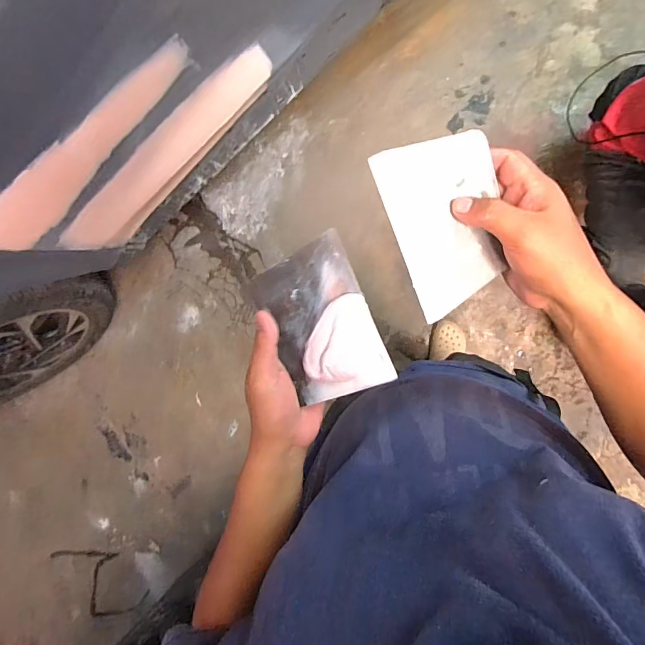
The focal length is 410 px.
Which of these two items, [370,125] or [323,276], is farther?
[370,125]

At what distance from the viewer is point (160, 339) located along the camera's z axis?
1.57 metres

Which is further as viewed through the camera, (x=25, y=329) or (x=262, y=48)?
(x=25, y=329)

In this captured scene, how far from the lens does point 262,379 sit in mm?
347

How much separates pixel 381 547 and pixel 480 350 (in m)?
1.26

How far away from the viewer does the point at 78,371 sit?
158.2 centimetres

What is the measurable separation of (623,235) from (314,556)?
99.0cm

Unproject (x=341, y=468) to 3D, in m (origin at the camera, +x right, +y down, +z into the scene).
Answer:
(0.017, 0.136, 0.379)

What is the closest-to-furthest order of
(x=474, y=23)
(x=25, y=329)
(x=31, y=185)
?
(x=31, y=185) → (x=25, y=329) → (x=474, y=23)

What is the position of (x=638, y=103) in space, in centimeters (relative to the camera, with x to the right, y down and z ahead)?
(70.6, -49.0, 91.0)

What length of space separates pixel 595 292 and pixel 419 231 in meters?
0.14

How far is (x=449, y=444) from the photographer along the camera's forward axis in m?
0.36

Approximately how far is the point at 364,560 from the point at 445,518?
66 millimetres

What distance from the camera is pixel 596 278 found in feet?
1.00

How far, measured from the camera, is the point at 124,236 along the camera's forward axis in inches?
45.49

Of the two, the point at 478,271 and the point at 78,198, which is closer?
the point at 478,271

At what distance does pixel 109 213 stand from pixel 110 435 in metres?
0.94

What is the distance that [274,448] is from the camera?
36.4cm

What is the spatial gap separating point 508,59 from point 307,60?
2.455 feet

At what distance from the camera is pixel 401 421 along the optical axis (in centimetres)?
39.3

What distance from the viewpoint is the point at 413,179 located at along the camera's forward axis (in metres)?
0.32

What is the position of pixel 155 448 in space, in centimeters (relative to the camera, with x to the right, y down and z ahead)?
(-64.2, 48.3, 156.6)

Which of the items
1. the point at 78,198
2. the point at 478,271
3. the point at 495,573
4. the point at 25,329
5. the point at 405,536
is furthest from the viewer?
the point at 25,329
